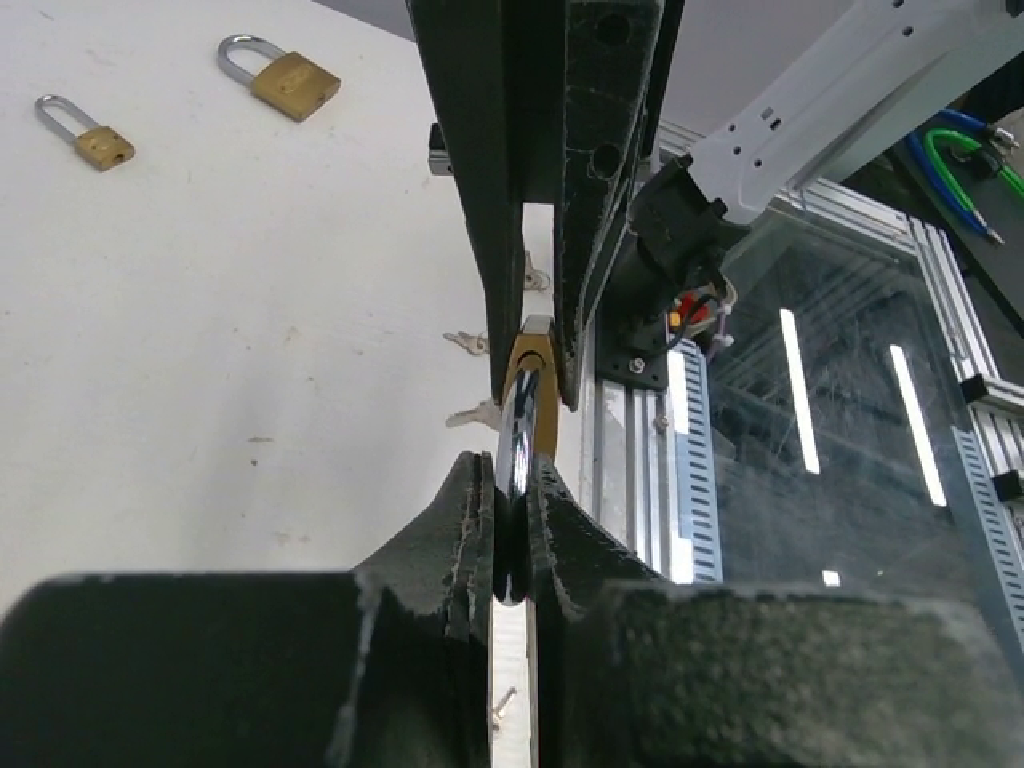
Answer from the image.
**Measure longest side of the padlock located at x=290, y=84. Roughly is fine. Say it as you would aloud.**
Eleven centimetres

**Length of the straight line joining the small silver key located at x=474, y=344 and the padlock located at x=290, y=84? Roughly is fine. Say it as you would aloud.**
Twenty-nine centimetres

**How far away does the small silver key located at x=474, y=344 sit from the point where this was shot? Roughly is fine. Say it as you would aloud.**
Fifty-one centimetres

